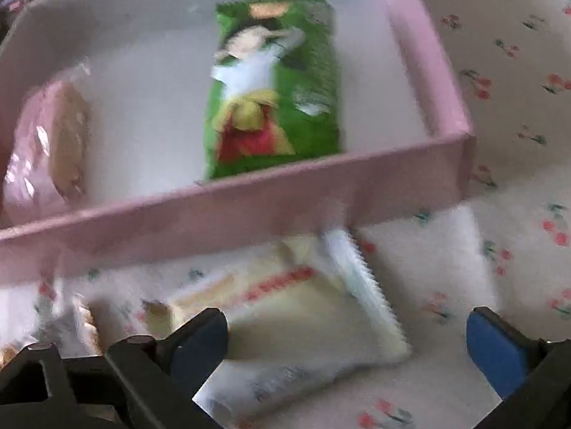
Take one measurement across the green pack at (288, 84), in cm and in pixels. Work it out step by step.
Physical size ≈ 5.1 cm
Edge pixels: (210, 90), (338, 81)
Size in pixels = √((338 − 210)² + (90 − 81)²) = 128 px
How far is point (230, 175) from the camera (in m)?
0.160
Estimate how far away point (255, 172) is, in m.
0.161
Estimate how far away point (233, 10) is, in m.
0.205
